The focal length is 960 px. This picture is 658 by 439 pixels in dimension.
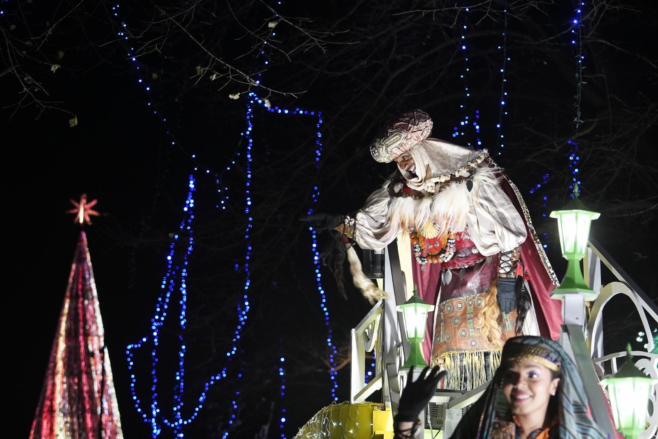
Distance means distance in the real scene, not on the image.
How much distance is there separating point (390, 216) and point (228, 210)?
23.3 ft

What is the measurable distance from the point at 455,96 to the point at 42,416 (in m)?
7.86

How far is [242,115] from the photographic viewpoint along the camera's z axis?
43.3ft

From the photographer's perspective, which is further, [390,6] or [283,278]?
[283,278]

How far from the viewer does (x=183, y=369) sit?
16719 millimetres

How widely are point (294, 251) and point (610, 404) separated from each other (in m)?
10.6

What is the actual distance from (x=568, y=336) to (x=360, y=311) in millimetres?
11918

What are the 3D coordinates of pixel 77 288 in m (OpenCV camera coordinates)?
(-4.01, 1.09, 15.25)

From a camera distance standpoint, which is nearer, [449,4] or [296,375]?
[449,4]

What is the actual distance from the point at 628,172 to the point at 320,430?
672 cm

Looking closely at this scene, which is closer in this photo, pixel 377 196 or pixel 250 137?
pixel 377 196

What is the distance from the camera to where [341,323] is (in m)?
16.5

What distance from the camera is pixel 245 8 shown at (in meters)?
11.1

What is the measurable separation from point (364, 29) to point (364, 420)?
6.24 m

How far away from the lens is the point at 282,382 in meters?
17.6

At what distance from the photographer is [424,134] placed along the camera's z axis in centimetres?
673

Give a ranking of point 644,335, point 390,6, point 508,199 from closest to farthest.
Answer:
1. point 508,199
2. point 390,6
3. point 644,335

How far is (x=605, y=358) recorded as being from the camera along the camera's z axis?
656 centimetres

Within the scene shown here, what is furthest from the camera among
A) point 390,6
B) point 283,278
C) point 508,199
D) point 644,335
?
point 283,278

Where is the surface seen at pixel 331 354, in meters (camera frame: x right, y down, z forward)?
(0.05, 2.42, 17.12)

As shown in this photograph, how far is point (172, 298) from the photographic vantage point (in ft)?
53.9

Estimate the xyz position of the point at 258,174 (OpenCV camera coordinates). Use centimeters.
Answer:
(-94, -59, 1272)

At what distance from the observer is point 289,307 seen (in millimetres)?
17266
